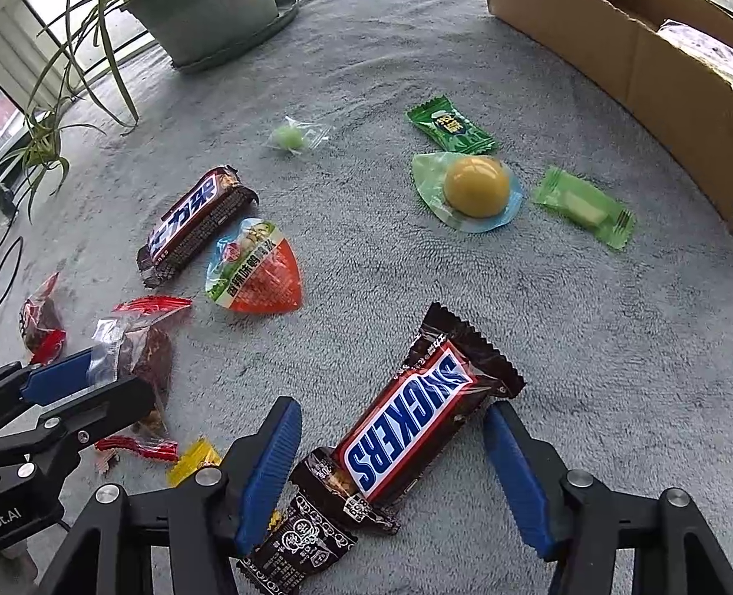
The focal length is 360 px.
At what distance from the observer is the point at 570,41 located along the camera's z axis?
0.515 ft

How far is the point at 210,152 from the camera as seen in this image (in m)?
0.216

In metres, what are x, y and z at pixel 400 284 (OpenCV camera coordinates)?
(0.013, -0.005, 0.144)

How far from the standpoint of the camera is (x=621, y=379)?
0.107 metres

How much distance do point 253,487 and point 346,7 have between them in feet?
1.258

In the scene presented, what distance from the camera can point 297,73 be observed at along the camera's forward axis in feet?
0.753

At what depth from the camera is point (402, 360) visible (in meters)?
0.132

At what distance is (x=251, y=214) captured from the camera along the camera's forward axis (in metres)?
0.180

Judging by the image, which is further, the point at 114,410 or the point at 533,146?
the point at 533,146

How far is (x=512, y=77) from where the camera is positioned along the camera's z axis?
0.586 ft

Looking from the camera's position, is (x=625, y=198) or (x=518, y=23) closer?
(x=625, y=198)

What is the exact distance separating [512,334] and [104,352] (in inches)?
7.04

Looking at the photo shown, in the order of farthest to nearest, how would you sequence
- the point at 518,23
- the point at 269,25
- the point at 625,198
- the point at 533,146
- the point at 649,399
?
1. the point at 269,25
2. the point at 518,23
3. the point at 533,146
4. the point at 625,198
5. the point at 649,399

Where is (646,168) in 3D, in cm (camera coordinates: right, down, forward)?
(14.0, -6.8, 13.5)

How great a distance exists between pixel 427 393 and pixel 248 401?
7.6 cm

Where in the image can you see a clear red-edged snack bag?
[142, 354]

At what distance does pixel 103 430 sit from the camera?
104 millimetres

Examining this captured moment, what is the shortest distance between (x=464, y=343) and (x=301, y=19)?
0.354 metres
